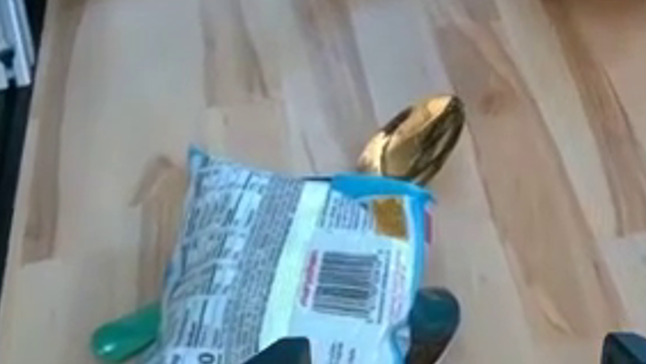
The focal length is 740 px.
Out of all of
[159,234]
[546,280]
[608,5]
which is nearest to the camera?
[546,280]

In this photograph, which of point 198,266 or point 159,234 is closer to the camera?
point 198,266

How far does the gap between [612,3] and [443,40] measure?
0.11 m

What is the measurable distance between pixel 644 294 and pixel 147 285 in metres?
0.22

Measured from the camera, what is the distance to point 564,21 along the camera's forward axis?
438mm

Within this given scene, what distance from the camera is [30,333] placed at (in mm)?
336

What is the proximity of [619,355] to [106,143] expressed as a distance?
1.158 feet

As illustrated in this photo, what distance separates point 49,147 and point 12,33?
8.2 cm

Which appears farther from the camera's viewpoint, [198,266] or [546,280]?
[546,280]

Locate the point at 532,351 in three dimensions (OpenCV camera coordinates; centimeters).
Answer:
(8.8, 7.1, 30.1)

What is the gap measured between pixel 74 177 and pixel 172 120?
0.06 m

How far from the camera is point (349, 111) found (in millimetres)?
407

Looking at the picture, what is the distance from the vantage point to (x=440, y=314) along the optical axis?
0.29m

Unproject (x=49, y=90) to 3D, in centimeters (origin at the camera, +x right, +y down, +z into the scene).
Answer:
(-15.2, -5.0, 44.3)

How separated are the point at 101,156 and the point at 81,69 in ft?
0.24

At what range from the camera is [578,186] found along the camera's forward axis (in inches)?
14.00

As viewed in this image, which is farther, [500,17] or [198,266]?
[500,17]

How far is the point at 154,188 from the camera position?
1.262ft

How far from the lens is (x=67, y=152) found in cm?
40.9

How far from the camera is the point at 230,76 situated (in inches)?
17.14

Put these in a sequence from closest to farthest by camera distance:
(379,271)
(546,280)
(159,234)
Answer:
(379,271) < (546,280) < (159,234)

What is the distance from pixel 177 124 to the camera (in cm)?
41.4

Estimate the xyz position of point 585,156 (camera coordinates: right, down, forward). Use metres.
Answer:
(0.133, -0.013, 0.368)
